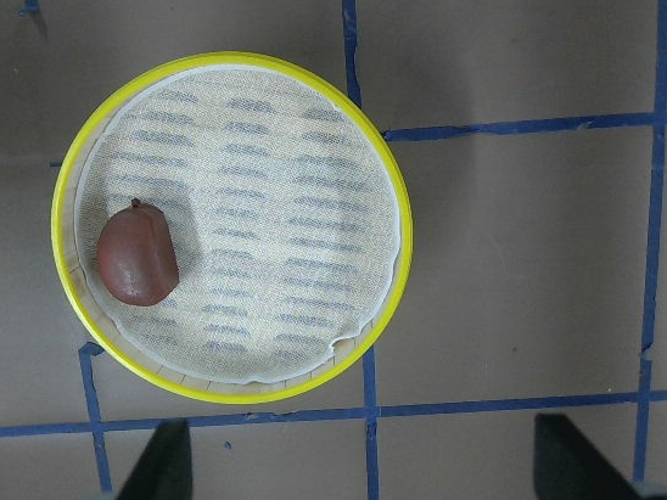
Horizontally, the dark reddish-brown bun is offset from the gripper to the left.
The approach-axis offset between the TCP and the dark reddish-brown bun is 19.1 cm.
